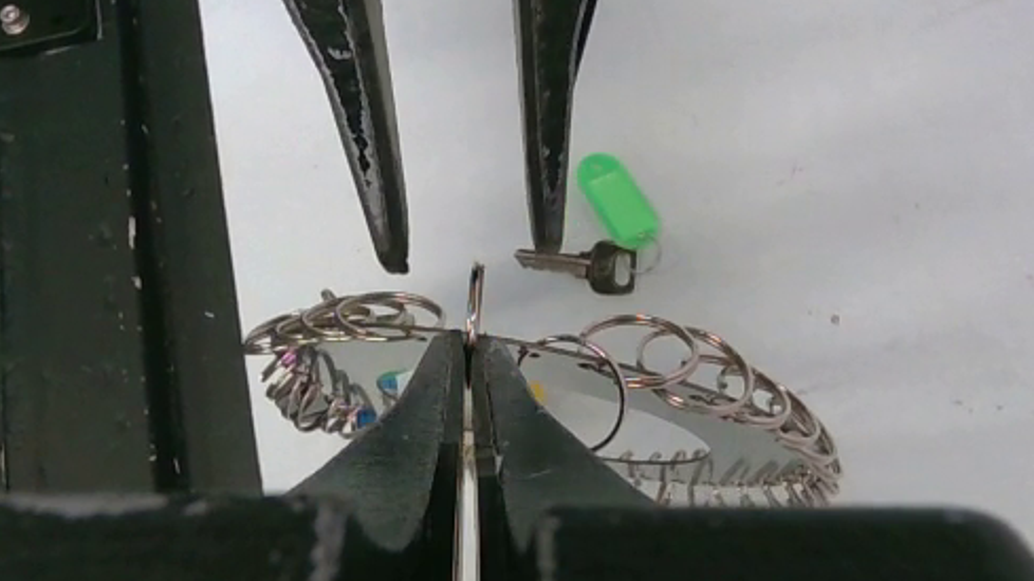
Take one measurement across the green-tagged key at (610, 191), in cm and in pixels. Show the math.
True size ≈ 4.8 cm
Endpoints: (588, 158), (647, 245)
Size in pixels = sqrt((647 - 588)^2 + (245 - 158)^2) = 105 px
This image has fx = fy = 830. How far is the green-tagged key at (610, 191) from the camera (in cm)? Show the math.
Distance from the camera = focal length * true size / size in pixels = 830 * 4.8 / 105 = 37.9 cm
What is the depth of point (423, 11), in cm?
40.8
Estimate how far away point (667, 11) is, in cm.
40.1
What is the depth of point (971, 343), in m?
0.338
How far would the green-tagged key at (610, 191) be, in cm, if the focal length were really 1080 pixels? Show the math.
Distance from the camera = focal length * true size / size in pixels = 1080 * 4.8 / 105 = 49.4 cm
